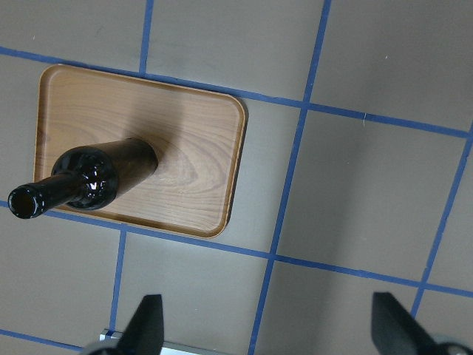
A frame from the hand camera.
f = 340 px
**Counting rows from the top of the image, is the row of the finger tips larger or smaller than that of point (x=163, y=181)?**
The row number is larger for the finger tips.

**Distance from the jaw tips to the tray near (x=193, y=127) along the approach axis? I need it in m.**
The forward distance from the fingertips along the tool axis to the tray near (x=193, y=127) is 0.360 m.

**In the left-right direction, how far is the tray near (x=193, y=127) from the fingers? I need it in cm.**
The lateral shift required before the jaws line up with the tray near (x=193, y=127) is 8.0 cm left.

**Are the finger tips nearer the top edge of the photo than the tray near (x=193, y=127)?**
No.

